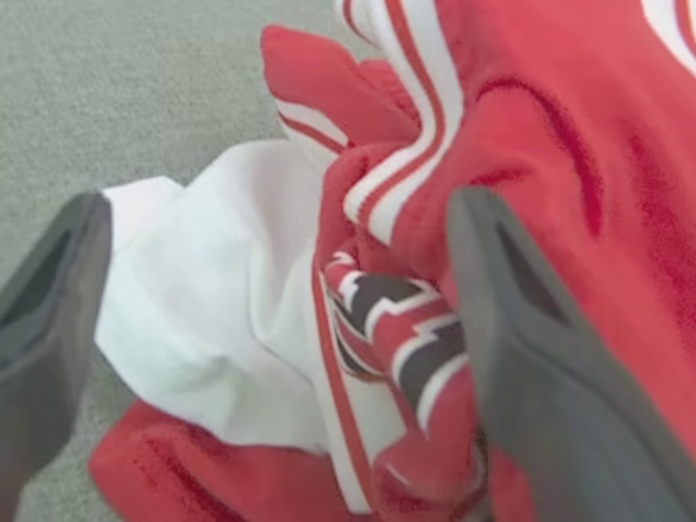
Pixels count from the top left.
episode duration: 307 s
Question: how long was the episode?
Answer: 307 s

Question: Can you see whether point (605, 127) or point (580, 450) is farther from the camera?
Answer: Point (605, 127).

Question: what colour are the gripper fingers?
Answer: dark grey

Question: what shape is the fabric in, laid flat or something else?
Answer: a crumpled, folded heap

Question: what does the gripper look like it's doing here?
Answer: It seems to be reaching in to grasp or handle a crumpled piece of clothing.

